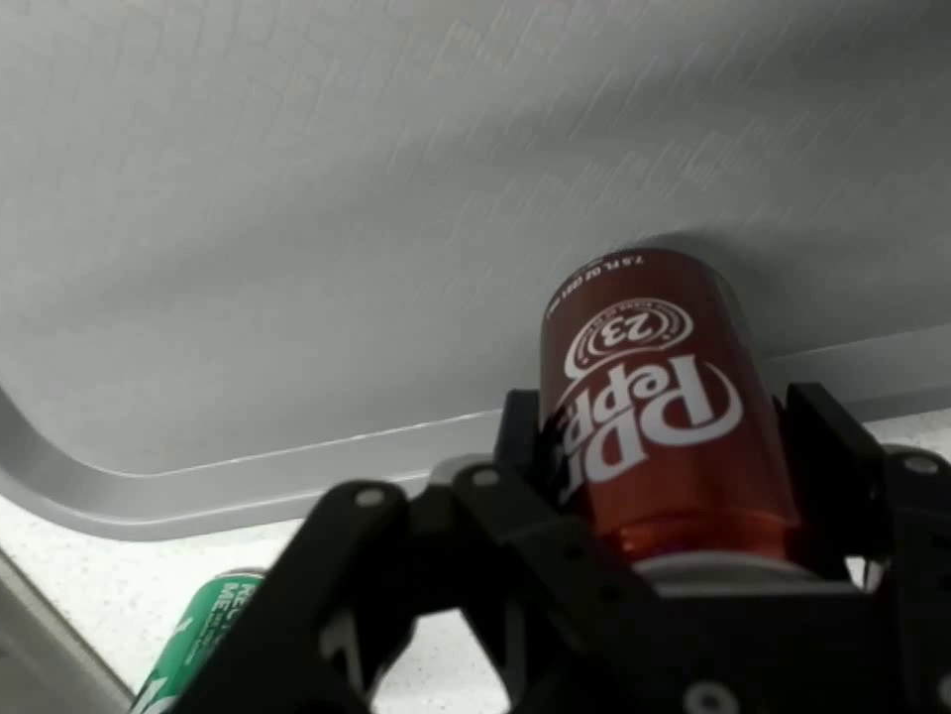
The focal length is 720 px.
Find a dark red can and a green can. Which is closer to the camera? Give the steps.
Dark red can: pixel (658, 410), depth ~ 14.1 cm
Green can: pixel (222, 596), depth ~ 29.0 cm
Depths: 14.1 < 29.0
Closer to the camera: dark red can
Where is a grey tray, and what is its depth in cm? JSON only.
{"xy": [253, 206], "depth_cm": 21.6}
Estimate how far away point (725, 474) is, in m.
0.127
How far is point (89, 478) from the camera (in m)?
0.275
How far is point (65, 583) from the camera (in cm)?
31.8
